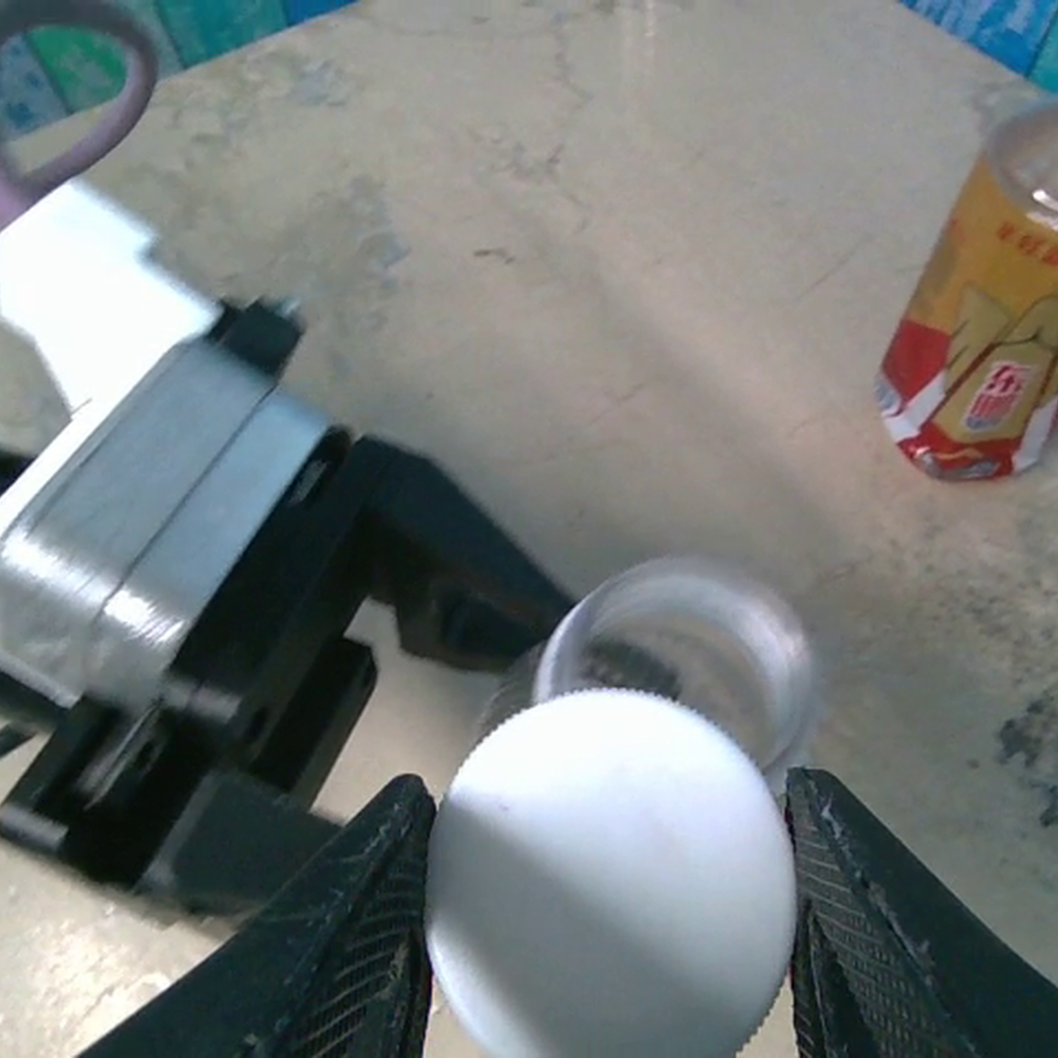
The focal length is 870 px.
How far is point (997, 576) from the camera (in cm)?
35.0
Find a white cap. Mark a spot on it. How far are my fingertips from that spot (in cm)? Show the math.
Where the fingertips would meet: pixel (613, 818), depth ~ 9.6 cm
White cap: pixel (611, 860), depth ~ 8.4 cm
Forward = object depth - fingertip depth = 8.4 - 9.6 = -1.2 cm
Right of the fingertips ~ 0.0 cm
Down from the fingertips ~ 0.0 cm
Distance = sqrt(forward**2 + right**2 + down**2) = sqrt((-1.2)**2 + 0.0**2 + 0.0**2) = 1.2 cm
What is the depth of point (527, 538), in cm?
36.3
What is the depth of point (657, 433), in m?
0.39
